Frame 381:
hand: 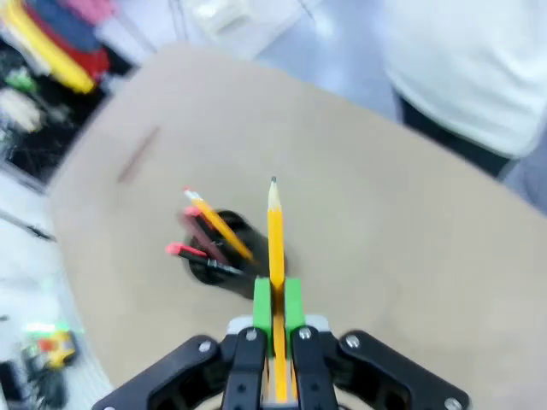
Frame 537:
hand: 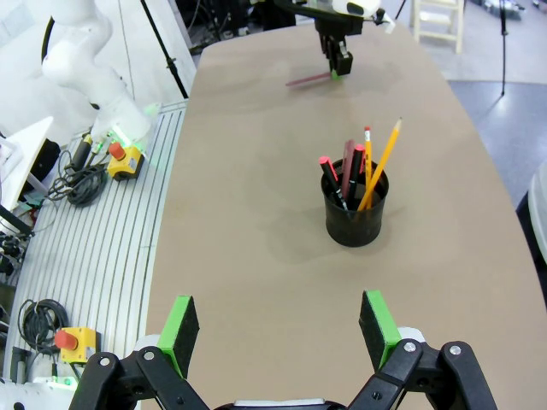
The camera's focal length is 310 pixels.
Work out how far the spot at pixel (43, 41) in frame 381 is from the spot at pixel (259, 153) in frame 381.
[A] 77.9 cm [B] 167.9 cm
B
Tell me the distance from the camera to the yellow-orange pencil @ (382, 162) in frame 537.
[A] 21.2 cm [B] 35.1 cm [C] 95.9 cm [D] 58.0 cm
B
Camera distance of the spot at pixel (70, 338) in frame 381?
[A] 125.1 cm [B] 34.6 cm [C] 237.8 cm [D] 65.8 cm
D
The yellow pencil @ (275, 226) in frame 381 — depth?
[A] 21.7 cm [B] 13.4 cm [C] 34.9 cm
B
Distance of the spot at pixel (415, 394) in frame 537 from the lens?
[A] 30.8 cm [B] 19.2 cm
A
